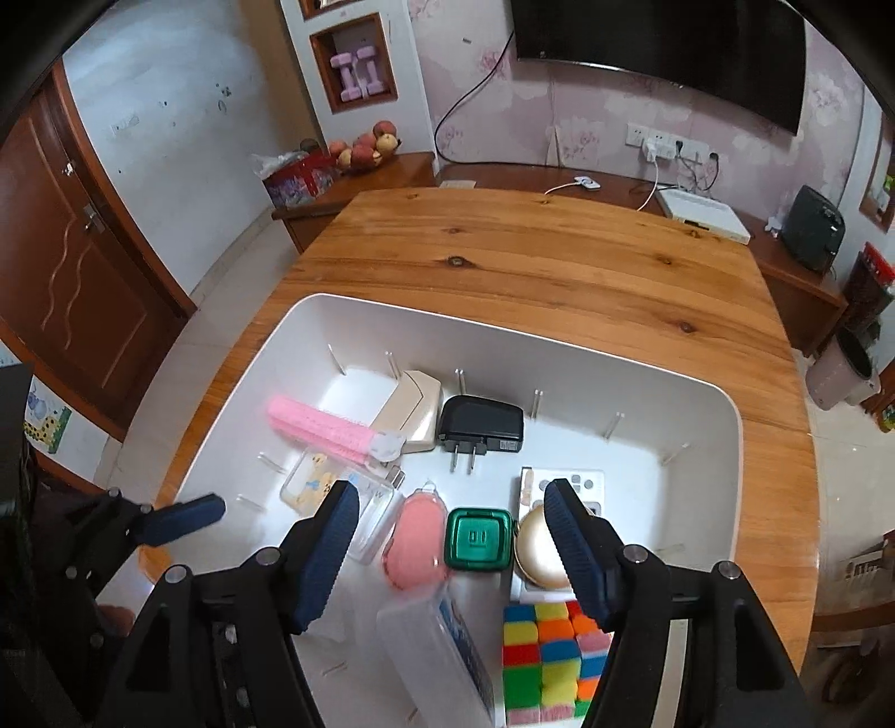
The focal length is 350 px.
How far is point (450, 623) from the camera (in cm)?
14.1
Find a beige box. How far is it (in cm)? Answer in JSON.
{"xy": [411, 409], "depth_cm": 24.6}
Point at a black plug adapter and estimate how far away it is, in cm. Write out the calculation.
Location: (481, 424)
Edge pixels: (436, 429), (522, 442)
Apparent size = √((522 − 436)² + (442 − 429)²) = 87 px
Physical size ≈ 6.0 cm
Distance from the camera = focal length × physical size ÷ apparent size = 350 × 6.0 ÷ 87 = 24.1 cm
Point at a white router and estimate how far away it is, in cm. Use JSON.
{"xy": [702, 216], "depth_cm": 78.4}
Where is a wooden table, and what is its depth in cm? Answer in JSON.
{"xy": [532, 264], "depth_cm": 35.2}
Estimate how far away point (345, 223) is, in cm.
45.8
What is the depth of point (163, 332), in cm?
143.6
